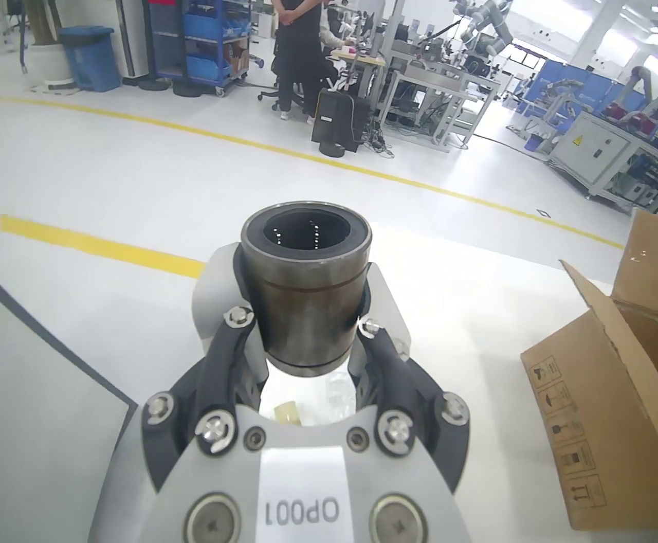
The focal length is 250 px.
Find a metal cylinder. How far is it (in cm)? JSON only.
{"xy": [307, 253], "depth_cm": 8.5}
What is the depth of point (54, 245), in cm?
106.8
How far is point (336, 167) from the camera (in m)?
2.18
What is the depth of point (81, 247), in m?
1.09
